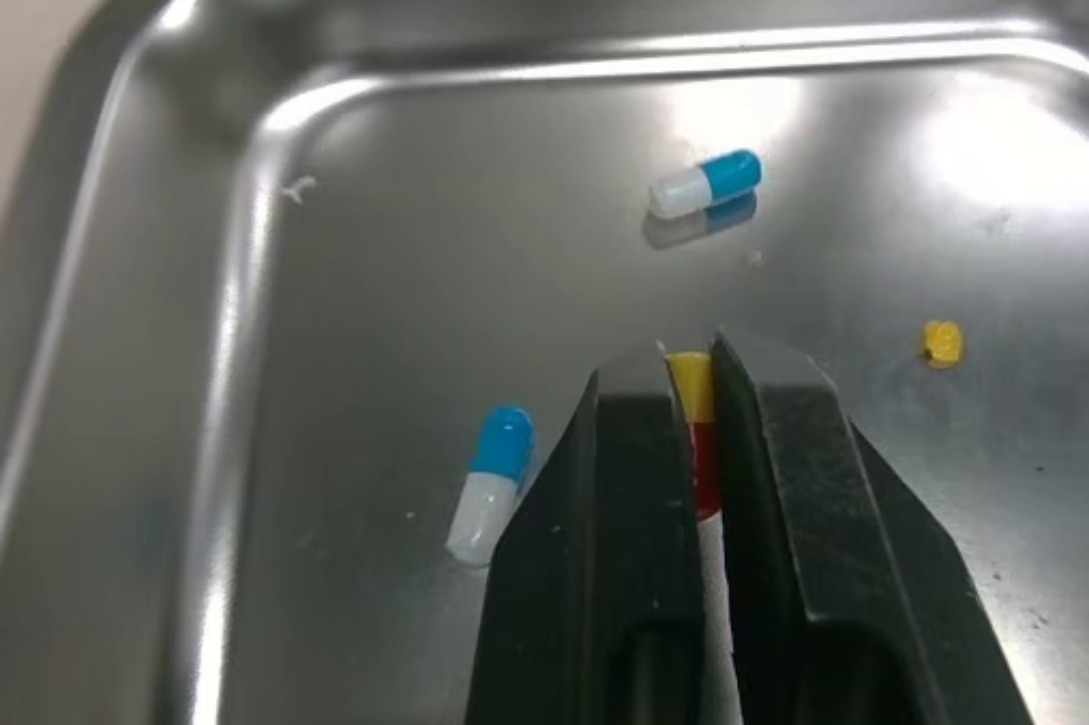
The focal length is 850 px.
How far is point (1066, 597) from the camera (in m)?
0.110
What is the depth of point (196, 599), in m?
0.110
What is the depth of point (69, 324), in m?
0.112
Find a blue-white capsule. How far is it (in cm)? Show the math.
Pixel: (732, 176)
Endpoints: (651, 204), (760, 165)
Span in the image = √((760 − 651)² + (204 − 165)²) = 116 px
True span ≈ 2.0 cm
Distance = focal length × true span / span in the image = 850 × 2.0 / 116 = 14.7 cm
